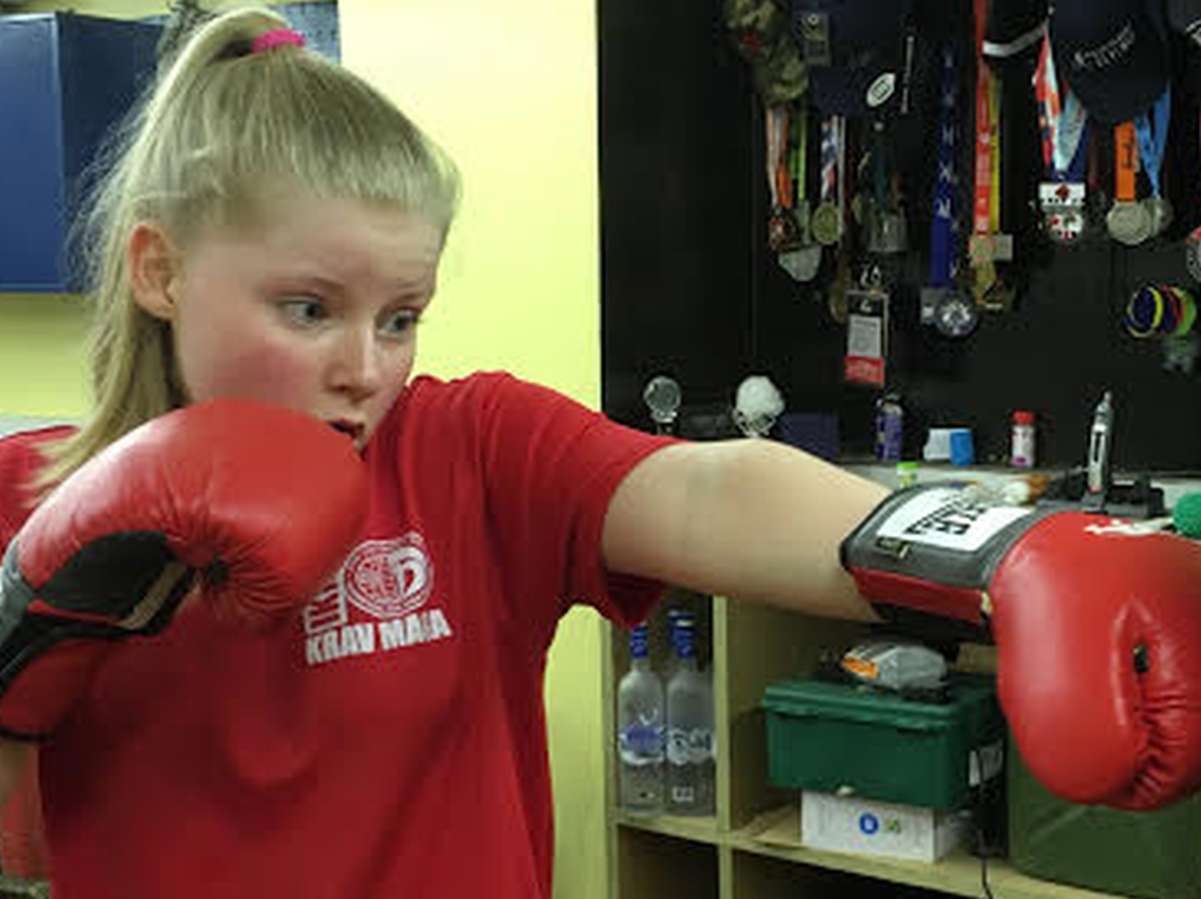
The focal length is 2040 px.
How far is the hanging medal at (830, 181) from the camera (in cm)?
356.8
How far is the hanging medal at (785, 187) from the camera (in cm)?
361.3
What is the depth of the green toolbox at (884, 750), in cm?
323.6
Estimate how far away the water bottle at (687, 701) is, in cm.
350.8
